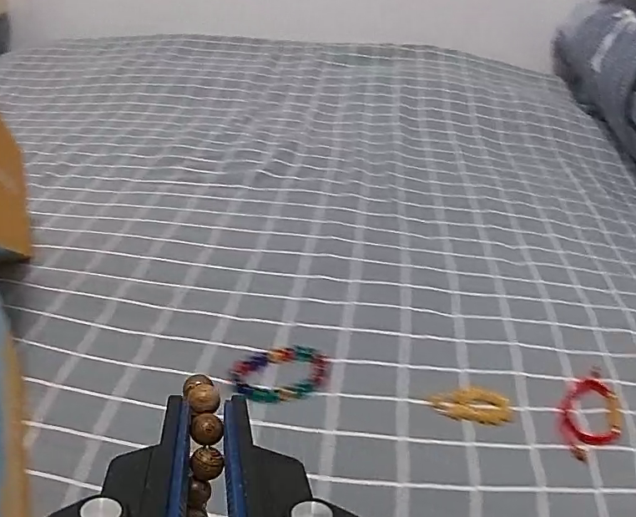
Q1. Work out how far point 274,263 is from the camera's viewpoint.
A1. approximately 19.9 inches

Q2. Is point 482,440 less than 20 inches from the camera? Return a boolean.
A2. true

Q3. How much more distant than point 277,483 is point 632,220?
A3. approximately 23.3 inches

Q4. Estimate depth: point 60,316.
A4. approximately 15.8 inches

